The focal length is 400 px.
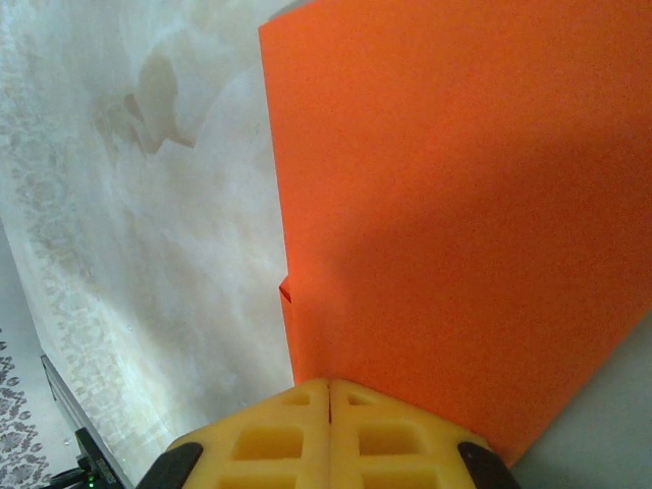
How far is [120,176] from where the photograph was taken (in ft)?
0.517

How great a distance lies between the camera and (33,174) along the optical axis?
11.12 inches

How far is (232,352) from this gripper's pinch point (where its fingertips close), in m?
0.046

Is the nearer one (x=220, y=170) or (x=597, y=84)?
(x=597, y=84)

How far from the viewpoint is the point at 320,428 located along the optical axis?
0.224 ft

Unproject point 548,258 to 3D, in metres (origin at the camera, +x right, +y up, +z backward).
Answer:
(0.030, -0.001, -0.054)

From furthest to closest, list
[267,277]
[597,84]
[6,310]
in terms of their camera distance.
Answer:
[6,310] → [267,277] → [597,84]

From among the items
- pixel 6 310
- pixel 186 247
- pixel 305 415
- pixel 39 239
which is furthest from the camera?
pixel 6 310

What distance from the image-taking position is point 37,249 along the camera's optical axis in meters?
0.360

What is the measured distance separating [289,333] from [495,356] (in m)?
0.052

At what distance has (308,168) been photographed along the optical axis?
0.079 m

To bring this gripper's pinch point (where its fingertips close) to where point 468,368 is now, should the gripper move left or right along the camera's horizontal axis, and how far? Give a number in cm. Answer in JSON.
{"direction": "right", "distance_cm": 2.3}

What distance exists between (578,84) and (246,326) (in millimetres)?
97

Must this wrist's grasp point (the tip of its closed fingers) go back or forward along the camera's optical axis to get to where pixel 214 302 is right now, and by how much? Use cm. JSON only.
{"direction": "forward", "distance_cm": 3.4}

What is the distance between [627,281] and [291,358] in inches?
2.95

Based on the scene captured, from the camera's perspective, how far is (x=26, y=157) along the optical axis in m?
0.284

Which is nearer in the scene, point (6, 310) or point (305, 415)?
point (305, 415)

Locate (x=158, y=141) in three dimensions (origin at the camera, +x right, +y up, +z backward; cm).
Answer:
(-5.3, 3.4, -12.6)

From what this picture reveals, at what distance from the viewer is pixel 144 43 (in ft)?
0.380

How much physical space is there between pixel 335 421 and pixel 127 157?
125 mm

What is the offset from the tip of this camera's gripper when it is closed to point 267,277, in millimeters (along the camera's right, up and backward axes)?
(-15, 28, -8)

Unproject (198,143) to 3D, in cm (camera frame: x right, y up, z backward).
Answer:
(-3.5, 2.9, -10.9)

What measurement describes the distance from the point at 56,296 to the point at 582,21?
41.2 cm

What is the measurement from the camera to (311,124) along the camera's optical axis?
0.076m

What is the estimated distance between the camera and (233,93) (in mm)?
91

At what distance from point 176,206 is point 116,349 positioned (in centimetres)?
15.6

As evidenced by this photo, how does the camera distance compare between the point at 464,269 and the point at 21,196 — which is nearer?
the point at 464,269
